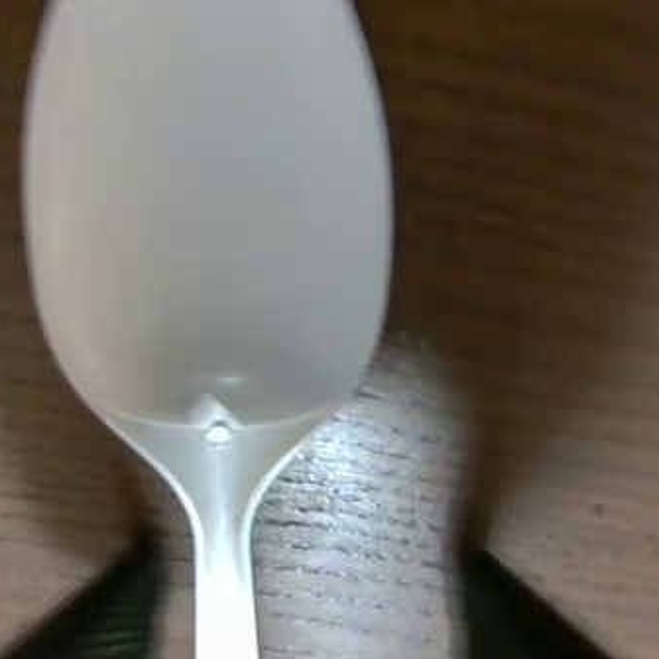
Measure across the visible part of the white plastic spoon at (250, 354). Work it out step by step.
True span ≈ 3.6 cm
Opposite edges: (56, 354), (370, 354)
Span in pixels = 370 - 56 = 314 px
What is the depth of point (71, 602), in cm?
7.3
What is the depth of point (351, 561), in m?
0.097
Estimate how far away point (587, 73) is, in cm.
6.4
